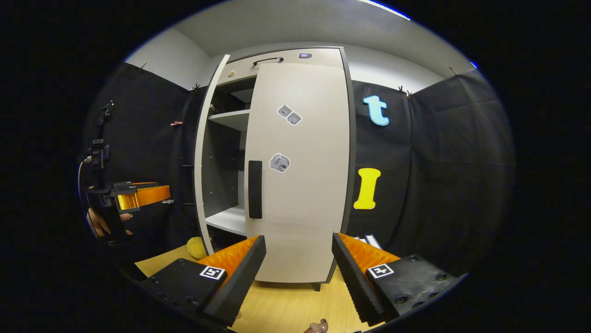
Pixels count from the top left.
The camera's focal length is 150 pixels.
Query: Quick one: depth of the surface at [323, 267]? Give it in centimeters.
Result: That's 35.5 cm.
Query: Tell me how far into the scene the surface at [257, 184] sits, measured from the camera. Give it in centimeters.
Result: The surface at [257, 184] sits about 32.6 cm away.
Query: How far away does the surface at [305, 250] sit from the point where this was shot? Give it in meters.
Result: It's 0.351 m away.
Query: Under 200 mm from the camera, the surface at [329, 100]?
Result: No
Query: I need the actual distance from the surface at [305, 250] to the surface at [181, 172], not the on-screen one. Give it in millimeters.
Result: That's roughly 870 mm.
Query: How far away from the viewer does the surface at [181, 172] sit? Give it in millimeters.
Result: Its depth is about 722 mm.
